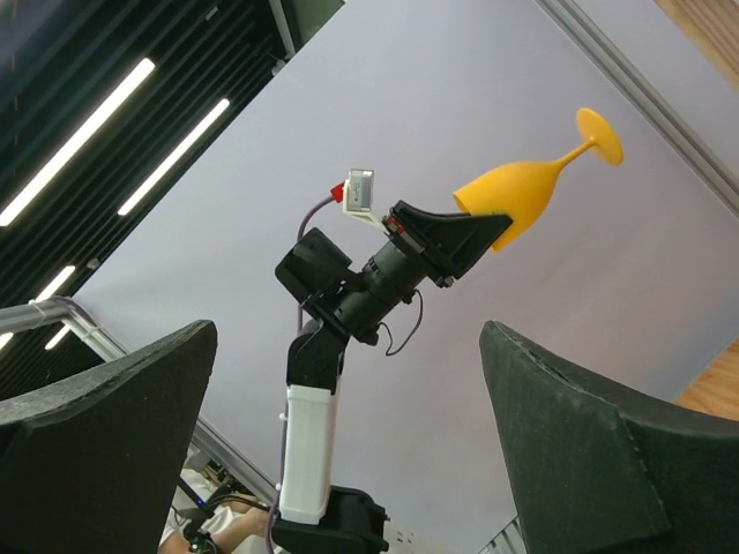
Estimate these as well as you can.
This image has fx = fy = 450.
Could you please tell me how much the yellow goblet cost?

Sorry, I can't tell its price.

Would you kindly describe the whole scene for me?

A black and white robot arm is holding a yellow goblet in front of a pale, plain panel. The view is tilted, with a dark slatted ceiling and bright strip lights at the upper left. Part of a person can be seen near the bottom left.

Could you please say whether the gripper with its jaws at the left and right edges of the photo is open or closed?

That gripper is open.

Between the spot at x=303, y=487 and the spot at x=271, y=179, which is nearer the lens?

the spot at x=303, y=487

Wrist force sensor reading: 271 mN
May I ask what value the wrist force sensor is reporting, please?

271 mN

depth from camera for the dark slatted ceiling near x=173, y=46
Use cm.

233 cm

